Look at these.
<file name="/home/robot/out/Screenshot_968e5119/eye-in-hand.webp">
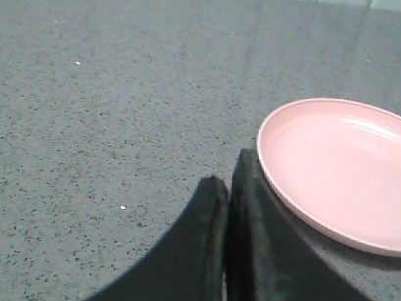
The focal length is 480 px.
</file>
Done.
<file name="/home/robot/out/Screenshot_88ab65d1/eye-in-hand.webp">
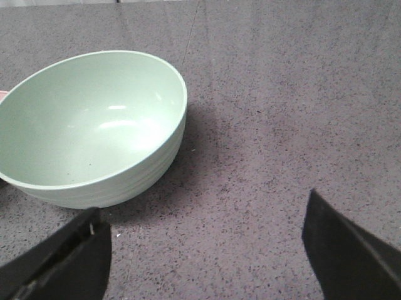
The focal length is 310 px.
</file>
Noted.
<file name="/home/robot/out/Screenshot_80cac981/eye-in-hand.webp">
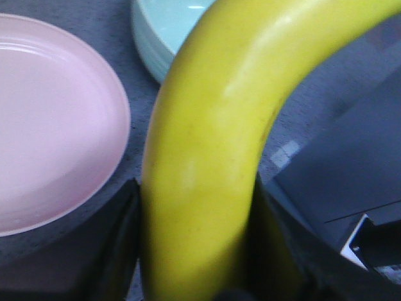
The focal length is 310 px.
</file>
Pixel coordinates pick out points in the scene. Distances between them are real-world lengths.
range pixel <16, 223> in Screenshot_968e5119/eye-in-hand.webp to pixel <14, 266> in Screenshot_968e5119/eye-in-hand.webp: 3.7 centimeters
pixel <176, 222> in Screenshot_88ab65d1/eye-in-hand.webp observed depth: 31.6 centimeters
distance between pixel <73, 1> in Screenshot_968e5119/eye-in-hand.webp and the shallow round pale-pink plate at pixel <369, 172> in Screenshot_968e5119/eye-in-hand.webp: 46.4 centimeters
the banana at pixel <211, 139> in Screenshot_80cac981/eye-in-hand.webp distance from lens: 9.1 centimeters
